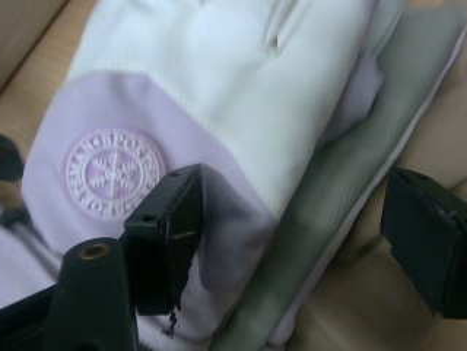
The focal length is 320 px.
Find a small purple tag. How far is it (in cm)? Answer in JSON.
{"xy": [116, 170], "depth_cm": 10.3}
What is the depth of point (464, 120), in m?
0.134
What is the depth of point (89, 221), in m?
0.103
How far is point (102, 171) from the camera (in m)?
0.102
